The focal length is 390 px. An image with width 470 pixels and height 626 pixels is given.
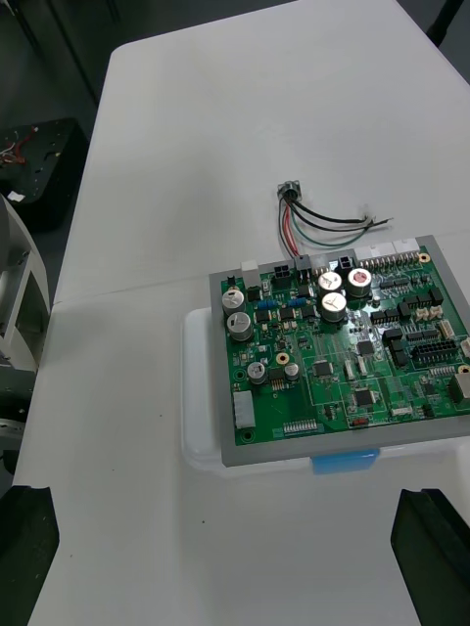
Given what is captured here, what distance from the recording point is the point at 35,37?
323.0 cm

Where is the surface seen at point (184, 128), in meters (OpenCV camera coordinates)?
(-0.088, -0.363, 0.749)

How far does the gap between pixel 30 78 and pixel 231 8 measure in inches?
62.53

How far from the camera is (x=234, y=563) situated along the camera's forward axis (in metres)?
0.342

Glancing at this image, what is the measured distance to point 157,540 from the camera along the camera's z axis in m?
0.361

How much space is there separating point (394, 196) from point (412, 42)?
474 millimetres

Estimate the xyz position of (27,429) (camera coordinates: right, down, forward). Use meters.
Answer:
(-0.234, 0.135, 0.443)

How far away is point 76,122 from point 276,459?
2170 mm

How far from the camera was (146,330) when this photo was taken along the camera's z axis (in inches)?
19.39

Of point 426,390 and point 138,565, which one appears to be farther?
point 138,565

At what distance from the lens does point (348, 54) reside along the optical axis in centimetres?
79.9

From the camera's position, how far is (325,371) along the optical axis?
0.271 metres

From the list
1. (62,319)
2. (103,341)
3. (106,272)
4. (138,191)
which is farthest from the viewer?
(138,191)

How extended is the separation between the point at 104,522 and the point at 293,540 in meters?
0.183

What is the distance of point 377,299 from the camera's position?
29.0cm

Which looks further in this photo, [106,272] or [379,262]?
[106,272]

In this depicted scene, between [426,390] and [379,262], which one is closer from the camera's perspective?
[426,390]

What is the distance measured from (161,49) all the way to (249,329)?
999mm

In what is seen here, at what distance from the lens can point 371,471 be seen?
14.35 inches

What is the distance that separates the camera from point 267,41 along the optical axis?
89.5 centimetres

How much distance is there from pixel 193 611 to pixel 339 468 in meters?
0.182

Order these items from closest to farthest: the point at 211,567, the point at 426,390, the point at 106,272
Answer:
1. the point at 426,390
2. the point at 211,567
3. the point at 106,272

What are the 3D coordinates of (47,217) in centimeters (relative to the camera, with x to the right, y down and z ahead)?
(-82.3, -43.7, 172.9)
